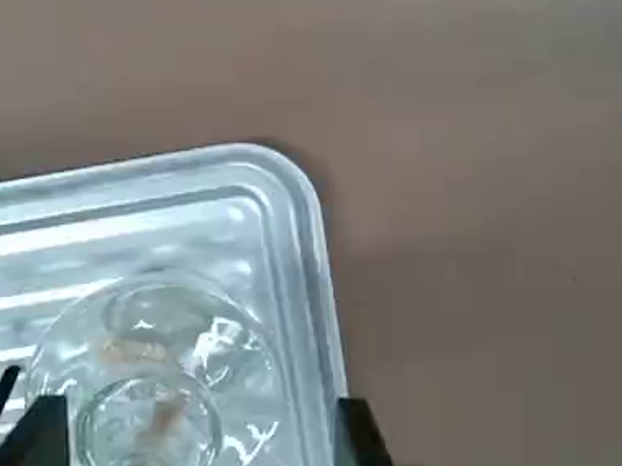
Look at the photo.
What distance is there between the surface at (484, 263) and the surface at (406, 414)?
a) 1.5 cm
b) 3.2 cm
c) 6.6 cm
c
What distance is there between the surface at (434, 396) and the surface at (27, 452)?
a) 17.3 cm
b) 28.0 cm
a
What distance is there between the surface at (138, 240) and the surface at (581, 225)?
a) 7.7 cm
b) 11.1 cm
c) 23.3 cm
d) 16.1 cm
d
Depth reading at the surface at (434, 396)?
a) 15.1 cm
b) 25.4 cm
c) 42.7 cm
b
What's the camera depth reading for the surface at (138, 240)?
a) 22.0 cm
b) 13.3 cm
a
